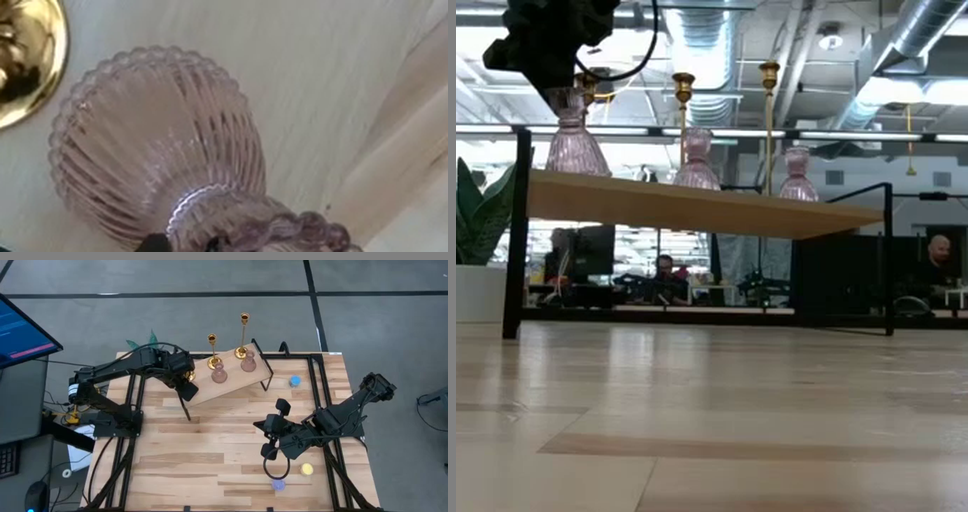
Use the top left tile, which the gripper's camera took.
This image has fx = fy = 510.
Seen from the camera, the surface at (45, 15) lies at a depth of 18.4 centimeters.
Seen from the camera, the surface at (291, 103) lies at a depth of 21.4 centimeters.
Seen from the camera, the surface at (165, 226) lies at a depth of 11.7 centimeters.
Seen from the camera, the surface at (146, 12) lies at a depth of 20.1 centimeters.
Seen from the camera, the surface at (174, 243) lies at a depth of 10.4 centimeters.
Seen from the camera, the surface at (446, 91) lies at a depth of 40.1 centimeters.
